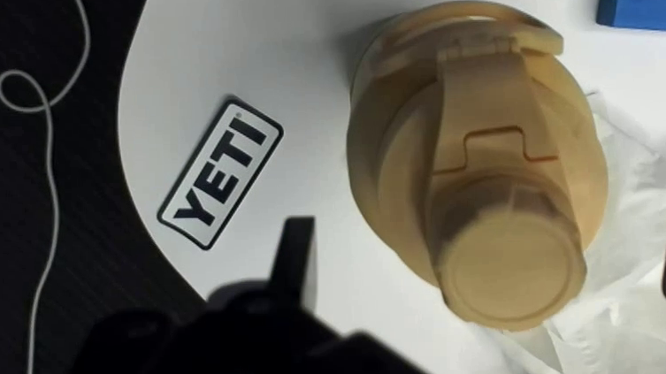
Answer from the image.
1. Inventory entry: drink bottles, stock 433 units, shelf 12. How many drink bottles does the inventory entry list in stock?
The entry lists 433 units in stock.
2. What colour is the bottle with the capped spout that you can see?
Tan or light orange
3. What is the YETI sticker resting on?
The YETI sticker is on the white surface.
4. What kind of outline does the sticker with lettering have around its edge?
It has a dark border with rounded corners.
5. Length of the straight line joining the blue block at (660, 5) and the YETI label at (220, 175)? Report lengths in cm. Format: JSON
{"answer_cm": 29.1}
